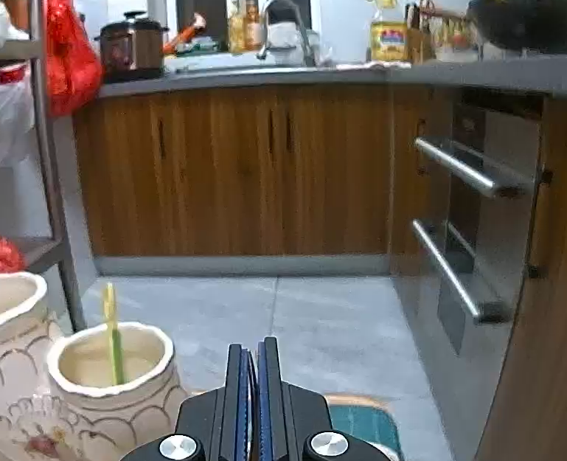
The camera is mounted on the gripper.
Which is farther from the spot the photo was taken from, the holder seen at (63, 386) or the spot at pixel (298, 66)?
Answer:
The spot at pixel (298, 66)
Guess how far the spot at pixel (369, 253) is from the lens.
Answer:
1.72 meters
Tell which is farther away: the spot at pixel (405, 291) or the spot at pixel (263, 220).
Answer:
The spot at pixel (263, 220)
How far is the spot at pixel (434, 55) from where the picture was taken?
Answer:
1.76 meters
